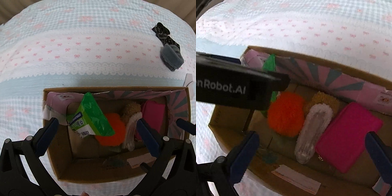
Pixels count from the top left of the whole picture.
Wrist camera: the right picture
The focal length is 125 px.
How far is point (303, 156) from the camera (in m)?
0.187
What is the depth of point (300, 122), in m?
0.194
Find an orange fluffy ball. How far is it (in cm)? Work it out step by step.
Pixel: (287, 117)
Endpoints: (279, 134), (295, 92)
Size in pixels = √((295 − 279)² + (134 − 92)²) = 45 px
Real size ≈ 7.2 cm
Depth = focal length × real size / size in pixels = 125 × 7.2 / 45 = 20.0 cm
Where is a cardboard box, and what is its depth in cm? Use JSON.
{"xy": [351, 193], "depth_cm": 13.3}
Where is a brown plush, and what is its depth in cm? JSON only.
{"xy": [323, 100], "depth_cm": 18.6}
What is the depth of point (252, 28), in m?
0.396
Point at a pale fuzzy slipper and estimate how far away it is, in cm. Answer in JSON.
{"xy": [313, 131], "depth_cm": 18.5}
